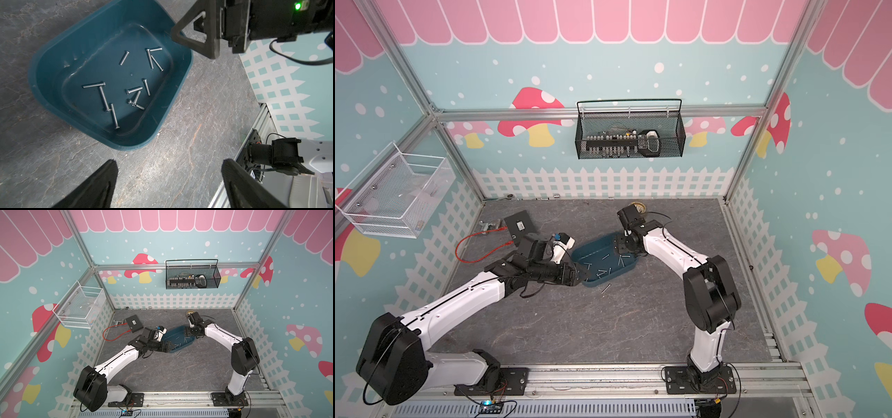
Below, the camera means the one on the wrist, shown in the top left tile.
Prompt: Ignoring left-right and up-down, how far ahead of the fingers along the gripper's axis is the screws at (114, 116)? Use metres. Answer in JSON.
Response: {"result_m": 0.107}

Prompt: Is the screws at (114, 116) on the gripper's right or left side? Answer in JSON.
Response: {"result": "left"}

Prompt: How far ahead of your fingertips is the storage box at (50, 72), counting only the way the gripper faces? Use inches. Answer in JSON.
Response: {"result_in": 3.1}

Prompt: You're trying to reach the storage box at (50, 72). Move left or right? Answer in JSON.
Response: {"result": "left"}

